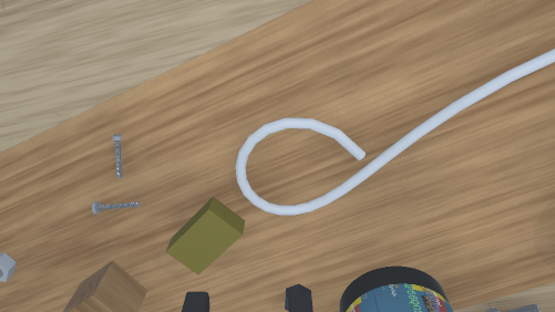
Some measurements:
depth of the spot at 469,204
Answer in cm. 23.4 centimetres
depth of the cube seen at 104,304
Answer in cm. 23.5 centimetres
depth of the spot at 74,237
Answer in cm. 25.2 centimetres
